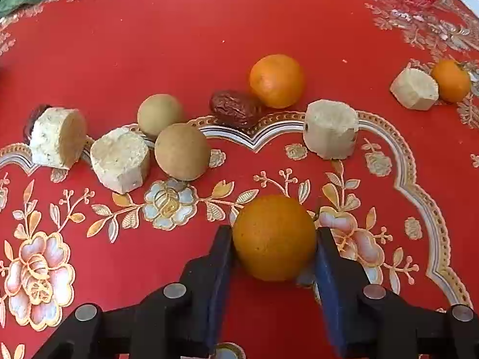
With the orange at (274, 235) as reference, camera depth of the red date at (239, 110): farther.
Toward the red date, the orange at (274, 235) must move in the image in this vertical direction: up.
